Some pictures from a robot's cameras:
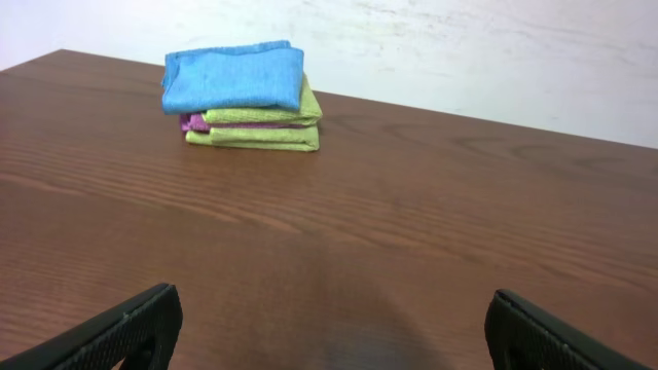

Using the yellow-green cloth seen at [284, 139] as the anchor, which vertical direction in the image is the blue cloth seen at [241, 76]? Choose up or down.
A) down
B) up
B
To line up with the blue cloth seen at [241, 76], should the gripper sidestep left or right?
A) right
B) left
B
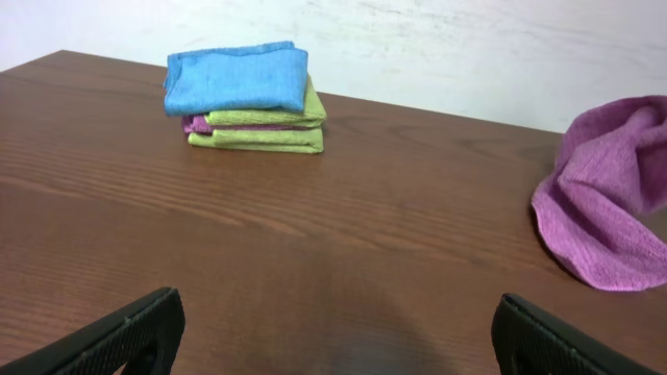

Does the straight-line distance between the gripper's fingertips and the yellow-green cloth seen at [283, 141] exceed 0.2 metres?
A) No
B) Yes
B
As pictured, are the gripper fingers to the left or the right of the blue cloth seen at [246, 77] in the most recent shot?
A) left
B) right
B
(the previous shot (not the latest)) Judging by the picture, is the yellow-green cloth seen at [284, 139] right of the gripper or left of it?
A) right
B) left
B
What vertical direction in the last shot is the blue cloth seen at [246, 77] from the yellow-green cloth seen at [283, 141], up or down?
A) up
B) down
A
